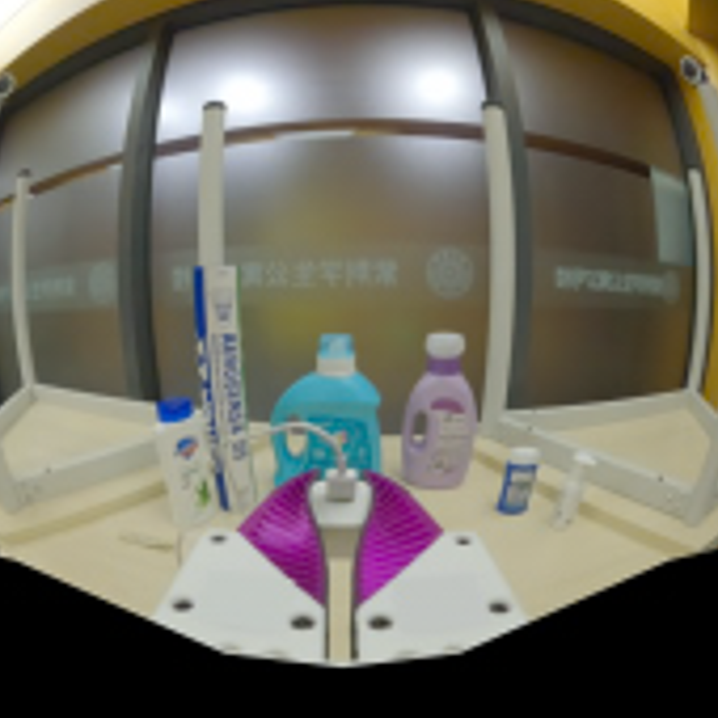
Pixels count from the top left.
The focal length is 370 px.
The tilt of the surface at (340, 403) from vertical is 13 deg.
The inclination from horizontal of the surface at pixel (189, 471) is 88 deg.
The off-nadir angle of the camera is 73 deg.
